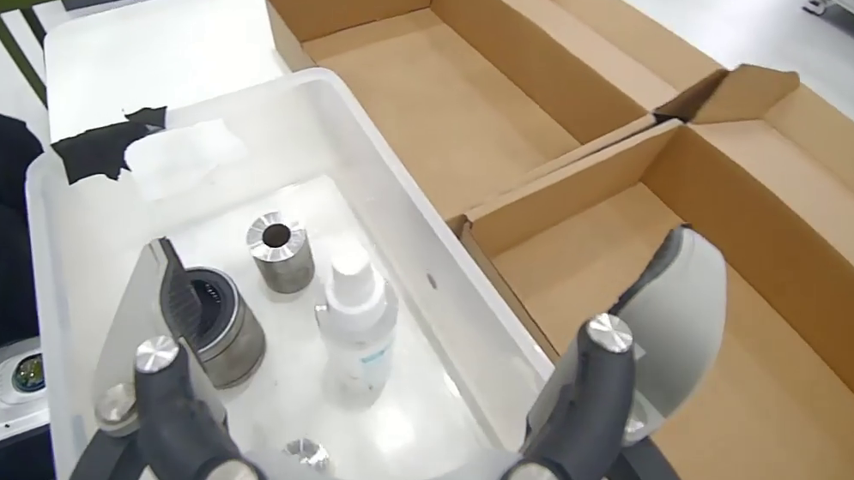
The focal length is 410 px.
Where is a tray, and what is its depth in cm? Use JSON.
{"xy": [43, 220], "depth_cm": 21.4}
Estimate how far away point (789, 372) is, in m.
0.266
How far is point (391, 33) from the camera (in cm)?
47.5
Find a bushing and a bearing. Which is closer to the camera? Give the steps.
Bushing: pixel (280, 253), depth ~ 25.6 cm
Bearing: pixel (233, 337), depth ~ 21.7 cm
Compare the depths: 21.7 < 25.6
Closer: bearing
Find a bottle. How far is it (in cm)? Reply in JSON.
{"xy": [356, 326], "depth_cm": 17.7}
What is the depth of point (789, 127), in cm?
40.1
